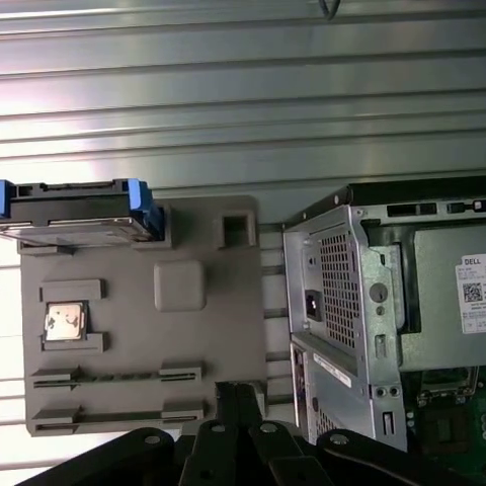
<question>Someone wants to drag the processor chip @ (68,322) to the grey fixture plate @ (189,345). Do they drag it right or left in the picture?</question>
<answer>right</answer>
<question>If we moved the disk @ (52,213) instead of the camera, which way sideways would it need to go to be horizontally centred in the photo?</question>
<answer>right</answer>
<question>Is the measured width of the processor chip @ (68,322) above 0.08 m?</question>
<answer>no</answer>
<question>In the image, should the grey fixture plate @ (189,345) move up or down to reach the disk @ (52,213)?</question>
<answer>up</answer>
